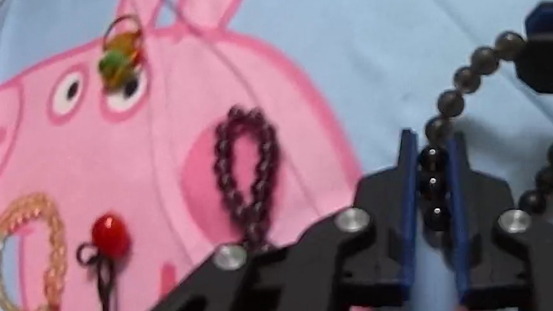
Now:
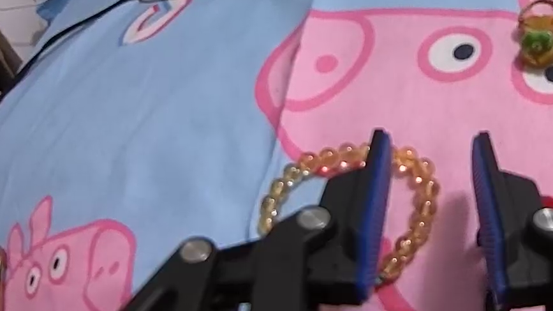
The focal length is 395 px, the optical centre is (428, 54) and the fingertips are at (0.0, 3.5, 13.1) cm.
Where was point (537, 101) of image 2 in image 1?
[114, 121]
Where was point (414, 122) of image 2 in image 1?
[45, 168]
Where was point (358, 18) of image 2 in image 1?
[15, 84]
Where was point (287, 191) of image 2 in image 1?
out of view
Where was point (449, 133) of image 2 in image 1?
[64, 171]
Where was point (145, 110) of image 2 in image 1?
out of view
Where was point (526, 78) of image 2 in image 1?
[109, 101]
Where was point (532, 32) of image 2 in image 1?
[105, 56]
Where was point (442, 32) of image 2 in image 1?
[62, 76]
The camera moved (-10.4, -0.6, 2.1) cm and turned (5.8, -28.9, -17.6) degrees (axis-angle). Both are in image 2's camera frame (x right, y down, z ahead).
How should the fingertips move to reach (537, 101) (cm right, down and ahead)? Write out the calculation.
Same point in image 1: (114, 121)
Lens distortion: too large to triangulate
Depth by eye ≈ 15.3 cm
Right of the camera = (x − centre x) × depth / focal length = (537 − 428) × 15.3 / 395 = 4.2 cm
Down from the camera = (y − centre y) × depth / focal length = (101 − 54) × 15.3 / 395 = 1.8 cm
Offset = (right, down, depth) − fingertips = (4.2, 1.8, 15.3) − (0.0, 3.5, 13.1) = (4.2, -1.7, 2.2) cm
Between the fingers? no
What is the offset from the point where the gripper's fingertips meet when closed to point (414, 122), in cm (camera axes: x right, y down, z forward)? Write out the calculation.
Same point in image 1: (45, 168)
Lens distortion: too large to triangulate
Depth by eye ≈ 15.5 cm
Right of the camera = (x − centre x) × depth / focal length = (414 − 428) × 15.5 / 395 = -0.5 cm
Down from the camera = (y − centre y) × depth / focal length = (122 − 54) × 15.5 / 395 = 2.7 cm
Offset = (right, down, depth) − fingertips = (-0.5, 2.7, 15.5) − (0.0, 3.5, 13.1) = (-0.5, -0.8, 2.4) cm
Between the fingers? no
